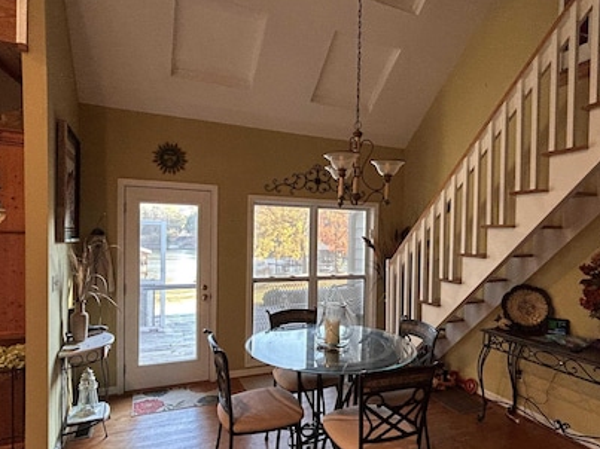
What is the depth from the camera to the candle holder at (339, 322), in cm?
261.0
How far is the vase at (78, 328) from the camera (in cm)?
295.9
